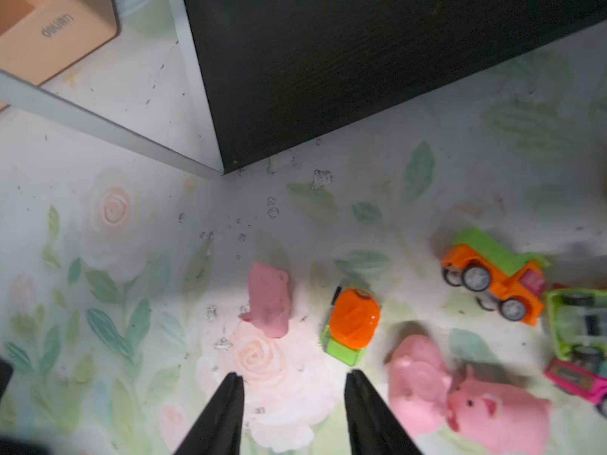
From the camera's view, which of the two is not the rightmost: the pig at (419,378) or the pink truck? the pig
If someone pokes the right side of the pink truck from the camera's perspective, does it slide closer or farther with respect to the pig? closer
